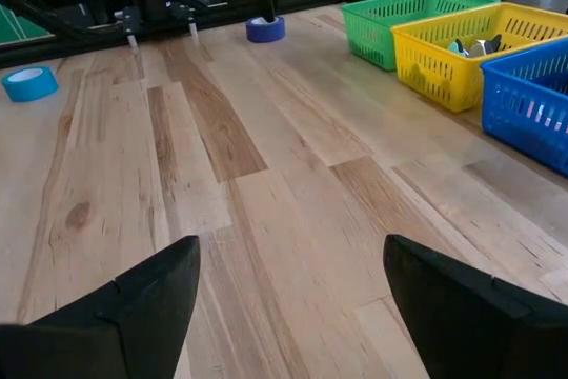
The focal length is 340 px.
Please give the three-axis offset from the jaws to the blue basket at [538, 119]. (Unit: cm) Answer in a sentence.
Go 18.3 cm to the right, 1.8 cm up and 14.6 cm forward.

